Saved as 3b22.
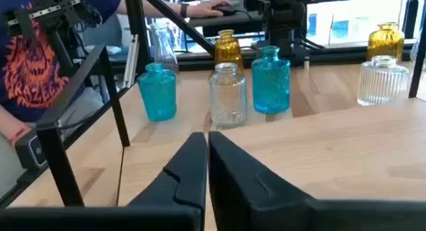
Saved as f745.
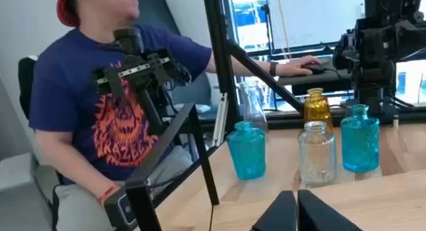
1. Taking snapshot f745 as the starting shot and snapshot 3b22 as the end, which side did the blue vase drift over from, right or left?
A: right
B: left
A
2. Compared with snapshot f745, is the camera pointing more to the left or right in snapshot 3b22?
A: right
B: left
A
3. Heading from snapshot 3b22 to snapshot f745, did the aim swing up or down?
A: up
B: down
A
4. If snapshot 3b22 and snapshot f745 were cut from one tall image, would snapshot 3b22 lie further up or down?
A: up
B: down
B
